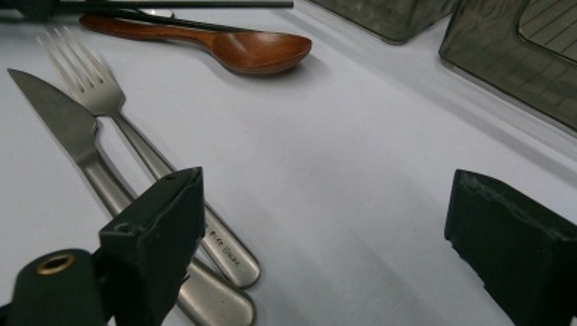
In this photo, of the surface at (130,126) and the surface at (561,177), the one closer to the camera is the surface at (561,177).
The surface at (436,255) sits 0.12 meters from the camera.
The distance from the camera to the surface at (18,254) comes out to 0.13 meters.
The real-world distance between the surface at (346,33) and the surface at (177,236) is approximately 0.19 meters.
From where the picture was taken, the surface at (346,33) is about 0.22 meters away.
The surface at (177,236) and the surface at (136,73) differ in depth, and the closer of them is the surface at (177,236).
